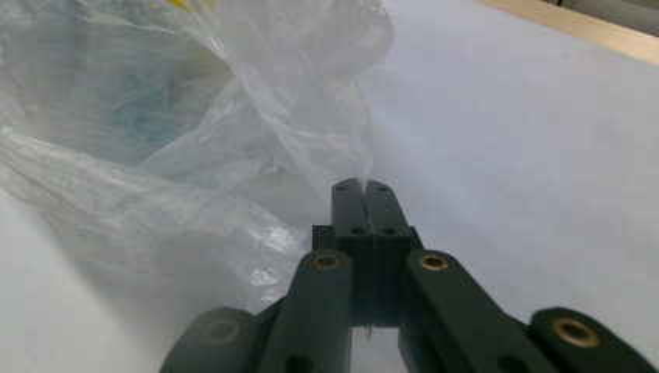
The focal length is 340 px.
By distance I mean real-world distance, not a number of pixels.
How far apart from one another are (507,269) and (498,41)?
0.202m

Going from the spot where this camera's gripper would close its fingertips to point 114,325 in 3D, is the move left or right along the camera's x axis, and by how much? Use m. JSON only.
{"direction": "left", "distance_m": 0.112}

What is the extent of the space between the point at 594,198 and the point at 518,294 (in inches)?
3.16

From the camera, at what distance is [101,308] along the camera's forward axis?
16.6 centimetres

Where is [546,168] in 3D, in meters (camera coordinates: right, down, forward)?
(0.131, -0.010, 0.203)

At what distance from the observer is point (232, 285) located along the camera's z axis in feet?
0.543

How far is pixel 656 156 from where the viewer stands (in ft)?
0.675

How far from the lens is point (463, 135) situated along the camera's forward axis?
220 millimetres

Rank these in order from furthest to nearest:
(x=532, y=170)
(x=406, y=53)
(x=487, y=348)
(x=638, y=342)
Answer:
(x=406, y=53) → (x=532, y=170) → (x=638, y=342) → (x=487, y=348)

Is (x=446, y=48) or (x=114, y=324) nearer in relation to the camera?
(x=114, y=324)

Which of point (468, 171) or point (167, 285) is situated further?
point (468, 171)

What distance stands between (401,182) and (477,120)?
0.249ft

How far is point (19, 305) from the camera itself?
168 millimetres

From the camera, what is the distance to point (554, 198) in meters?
0.191

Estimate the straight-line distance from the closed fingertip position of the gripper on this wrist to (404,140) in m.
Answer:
0.121

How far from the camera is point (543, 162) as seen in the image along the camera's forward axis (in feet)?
0.676

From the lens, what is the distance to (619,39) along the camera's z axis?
0.993ft

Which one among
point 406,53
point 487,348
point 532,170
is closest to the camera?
point 487,348

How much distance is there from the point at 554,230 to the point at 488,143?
6.5 centimetres

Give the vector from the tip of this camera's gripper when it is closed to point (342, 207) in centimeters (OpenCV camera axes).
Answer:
(-0.5, -0.1, -1.8)

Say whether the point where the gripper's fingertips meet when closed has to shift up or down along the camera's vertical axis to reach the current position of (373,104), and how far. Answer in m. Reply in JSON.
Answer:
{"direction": "up", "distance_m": 0.064}

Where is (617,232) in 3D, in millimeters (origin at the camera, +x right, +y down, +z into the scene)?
(153, 25, 178)

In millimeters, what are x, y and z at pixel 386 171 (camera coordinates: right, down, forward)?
(35, -9, 207)

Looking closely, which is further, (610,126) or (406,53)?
(406,53)

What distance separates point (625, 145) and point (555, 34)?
12.2cm

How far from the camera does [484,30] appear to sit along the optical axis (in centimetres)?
28.7

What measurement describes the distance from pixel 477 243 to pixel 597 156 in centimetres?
10.5
